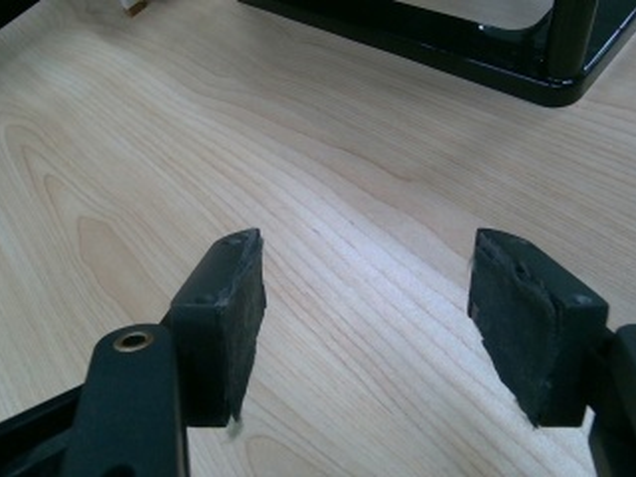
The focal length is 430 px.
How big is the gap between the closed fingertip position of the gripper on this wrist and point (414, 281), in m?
0.073

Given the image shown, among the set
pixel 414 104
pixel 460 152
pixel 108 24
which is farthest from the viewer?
pixel 108 24

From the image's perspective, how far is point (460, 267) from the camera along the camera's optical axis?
17.6 centimetres

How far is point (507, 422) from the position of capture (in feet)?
0.471

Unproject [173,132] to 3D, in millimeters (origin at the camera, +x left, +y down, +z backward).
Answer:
(91, -68, -277)

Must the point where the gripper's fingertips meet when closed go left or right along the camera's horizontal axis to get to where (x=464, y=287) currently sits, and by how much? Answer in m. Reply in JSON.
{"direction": "right", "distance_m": 0.046}

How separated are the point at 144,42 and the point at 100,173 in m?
0.135

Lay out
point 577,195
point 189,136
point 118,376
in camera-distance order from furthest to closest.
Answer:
point 189,136 → point 577,195 → point 118,376

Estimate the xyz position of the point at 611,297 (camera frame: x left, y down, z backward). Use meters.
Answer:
(-0.107, 0.021, -0.153)

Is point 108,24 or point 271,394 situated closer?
point 271,394

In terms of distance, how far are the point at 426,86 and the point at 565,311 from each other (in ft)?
0.634

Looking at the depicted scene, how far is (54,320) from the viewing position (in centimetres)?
22.6

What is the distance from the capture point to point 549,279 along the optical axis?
2.90 inches

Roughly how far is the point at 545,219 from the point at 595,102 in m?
0.070

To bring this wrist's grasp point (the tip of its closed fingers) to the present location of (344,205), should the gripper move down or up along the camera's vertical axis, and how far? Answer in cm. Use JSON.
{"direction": "up", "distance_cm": 2.2}

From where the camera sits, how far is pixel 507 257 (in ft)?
0.274

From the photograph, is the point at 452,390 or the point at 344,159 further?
the point at 344,159

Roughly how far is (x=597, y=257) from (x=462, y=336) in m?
0.061

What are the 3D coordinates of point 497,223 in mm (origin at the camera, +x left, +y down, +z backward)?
(-77, -6, -181)

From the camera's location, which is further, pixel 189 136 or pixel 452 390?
pixel 189 136

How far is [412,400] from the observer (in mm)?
156

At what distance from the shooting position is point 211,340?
0.069m

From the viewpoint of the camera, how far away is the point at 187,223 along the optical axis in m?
0.233

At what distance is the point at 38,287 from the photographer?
0.242m

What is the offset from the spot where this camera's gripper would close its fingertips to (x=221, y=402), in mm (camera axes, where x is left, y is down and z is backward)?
(29, 21, 40)

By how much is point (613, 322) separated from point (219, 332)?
0.477ft

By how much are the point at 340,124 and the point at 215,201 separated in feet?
0.263
